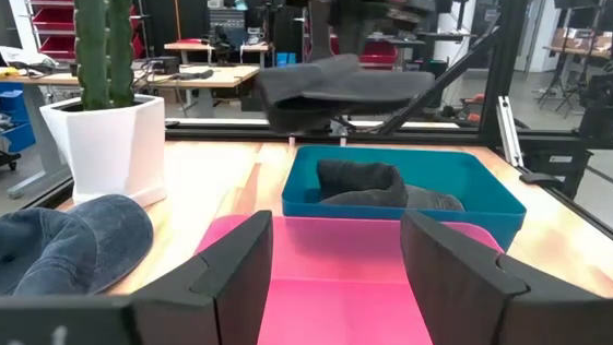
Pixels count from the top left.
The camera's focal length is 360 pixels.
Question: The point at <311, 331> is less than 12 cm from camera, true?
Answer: nope

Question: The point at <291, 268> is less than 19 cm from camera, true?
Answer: nope

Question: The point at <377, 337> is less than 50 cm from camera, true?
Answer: yep

